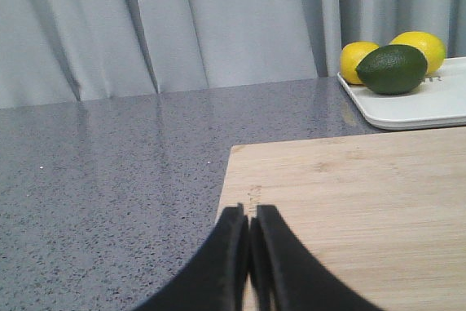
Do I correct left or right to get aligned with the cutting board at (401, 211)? right
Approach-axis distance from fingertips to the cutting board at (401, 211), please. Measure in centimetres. 12.0
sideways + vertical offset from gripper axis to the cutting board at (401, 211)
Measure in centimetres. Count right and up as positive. (9.6, -5.7)
